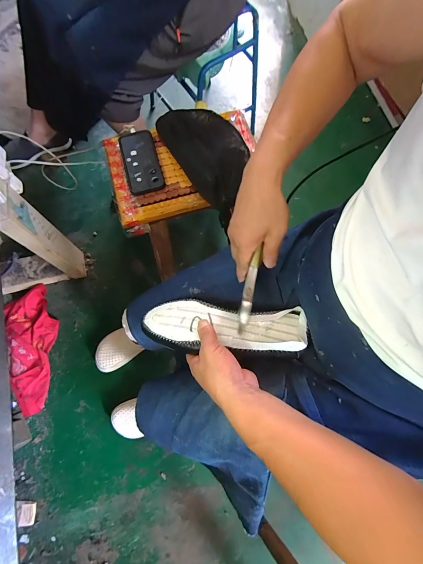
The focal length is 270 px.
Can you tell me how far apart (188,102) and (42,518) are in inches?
74.06

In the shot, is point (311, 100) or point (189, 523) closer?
point (311, 100)

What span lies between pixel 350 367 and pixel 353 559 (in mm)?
172

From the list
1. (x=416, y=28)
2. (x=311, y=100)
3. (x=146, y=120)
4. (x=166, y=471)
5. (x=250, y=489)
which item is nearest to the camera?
(x=416, y=28)

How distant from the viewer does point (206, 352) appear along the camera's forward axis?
13.67 inches

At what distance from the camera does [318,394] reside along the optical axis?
38.4 centimetres

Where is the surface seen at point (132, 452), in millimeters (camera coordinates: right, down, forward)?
(-252, 541, 866)

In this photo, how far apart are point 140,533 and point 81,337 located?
0.629m

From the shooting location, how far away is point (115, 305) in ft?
3.376

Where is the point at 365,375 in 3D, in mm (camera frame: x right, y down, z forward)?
(178, 108, 316)

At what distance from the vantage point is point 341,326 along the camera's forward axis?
0.313 m

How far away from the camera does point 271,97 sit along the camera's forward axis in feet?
4.635

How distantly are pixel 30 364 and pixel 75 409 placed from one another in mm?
217

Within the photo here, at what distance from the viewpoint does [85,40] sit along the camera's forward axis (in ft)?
2.207

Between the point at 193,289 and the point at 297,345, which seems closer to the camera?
the point at 297,345

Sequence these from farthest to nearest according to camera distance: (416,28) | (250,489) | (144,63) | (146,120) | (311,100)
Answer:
1. (146,120)
2. (144,63)
3. (250,489)
4. (311,100)
5. (416,28)

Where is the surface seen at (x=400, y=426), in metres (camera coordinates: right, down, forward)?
(0.231, 0.177, 0.334)

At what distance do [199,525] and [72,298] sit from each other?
0.847m

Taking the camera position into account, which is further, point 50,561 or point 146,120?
point 146,120

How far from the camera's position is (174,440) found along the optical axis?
1.391 feet

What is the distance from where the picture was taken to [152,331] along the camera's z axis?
421mm

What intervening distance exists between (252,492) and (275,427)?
0.188 m

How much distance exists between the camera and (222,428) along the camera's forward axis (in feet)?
1.280
